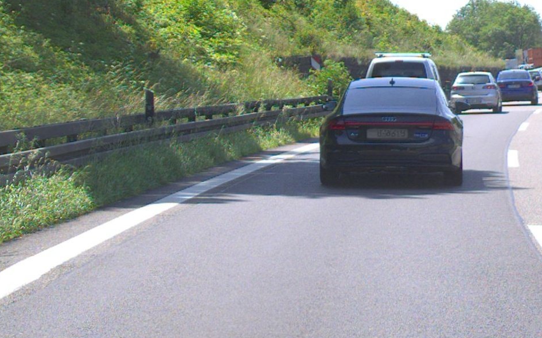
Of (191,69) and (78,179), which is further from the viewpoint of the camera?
(191,69)

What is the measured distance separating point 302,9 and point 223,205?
44.1 metres

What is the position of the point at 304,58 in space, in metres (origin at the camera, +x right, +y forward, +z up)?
(0.94, 55.53, 3.12)

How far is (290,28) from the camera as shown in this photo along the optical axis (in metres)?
59.8

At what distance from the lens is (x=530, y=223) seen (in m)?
19.6

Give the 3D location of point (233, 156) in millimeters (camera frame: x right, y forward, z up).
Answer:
(-610, 31740, 208)

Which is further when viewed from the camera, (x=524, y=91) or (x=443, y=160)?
(x=524, y=91)

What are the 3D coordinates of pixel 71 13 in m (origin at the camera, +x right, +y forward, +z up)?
(-4.71, 46.68, 3.67)

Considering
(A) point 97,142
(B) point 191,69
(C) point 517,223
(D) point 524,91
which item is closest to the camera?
(C) point 517,223

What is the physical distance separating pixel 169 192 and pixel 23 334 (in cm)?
1286

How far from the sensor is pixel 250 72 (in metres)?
48.7

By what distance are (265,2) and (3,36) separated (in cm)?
1971

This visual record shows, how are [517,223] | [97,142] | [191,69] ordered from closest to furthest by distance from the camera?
[517,223], [97,142], [191,69]

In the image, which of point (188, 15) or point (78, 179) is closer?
point (78, 179)

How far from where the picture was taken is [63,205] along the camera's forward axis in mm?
19283

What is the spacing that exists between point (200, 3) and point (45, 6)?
25.5ft

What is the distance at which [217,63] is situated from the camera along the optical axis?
48.7 metres

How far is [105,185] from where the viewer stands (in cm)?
2195

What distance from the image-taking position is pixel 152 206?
21928 mm

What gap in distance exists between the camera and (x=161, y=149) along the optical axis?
26306 millimetres

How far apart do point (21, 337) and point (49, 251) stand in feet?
17.2

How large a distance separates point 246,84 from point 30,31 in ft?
17.4

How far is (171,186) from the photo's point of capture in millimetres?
25205
